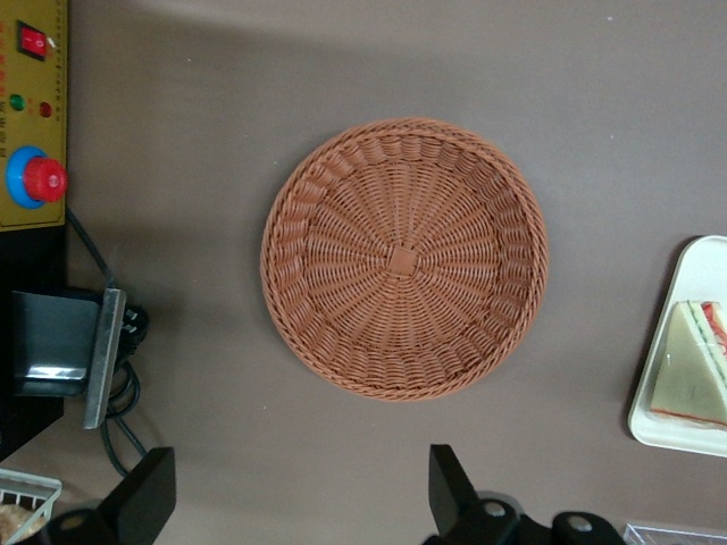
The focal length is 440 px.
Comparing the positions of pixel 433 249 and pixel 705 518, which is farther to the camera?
pixel 705 518

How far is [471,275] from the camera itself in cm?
49.6

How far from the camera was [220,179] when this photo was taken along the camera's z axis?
0.484 metres

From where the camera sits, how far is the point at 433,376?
19.33 inches

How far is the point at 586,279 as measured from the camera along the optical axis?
514 millimetres

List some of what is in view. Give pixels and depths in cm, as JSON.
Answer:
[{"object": "tray", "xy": [705, 270], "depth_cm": 51.1}, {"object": "sandwich", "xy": [693, 369], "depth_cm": 49.0}, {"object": "basket", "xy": [403, 256], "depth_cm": 48.9}]

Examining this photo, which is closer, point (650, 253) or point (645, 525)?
point (650, 253)

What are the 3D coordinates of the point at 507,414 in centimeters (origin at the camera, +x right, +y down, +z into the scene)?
(17.4, 16.9, 54.4)

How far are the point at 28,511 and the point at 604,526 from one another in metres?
0.678

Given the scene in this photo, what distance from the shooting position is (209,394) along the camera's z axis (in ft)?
1.743

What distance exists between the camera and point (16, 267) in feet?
1.404

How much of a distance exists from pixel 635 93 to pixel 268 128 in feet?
1.313

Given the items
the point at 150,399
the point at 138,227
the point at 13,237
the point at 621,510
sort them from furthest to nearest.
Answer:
1. the point at 621,510
2. the point at 150,399
3. the point at 138,227
4. the point at 13,237

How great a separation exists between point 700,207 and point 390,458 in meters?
0.470

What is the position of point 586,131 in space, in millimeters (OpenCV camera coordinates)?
(242, -162, 482)

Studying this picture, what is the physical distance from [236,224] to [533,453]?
459mm

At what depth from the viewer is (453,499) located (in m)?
0.111

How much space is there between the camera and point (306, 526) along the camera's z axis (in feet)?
1.863
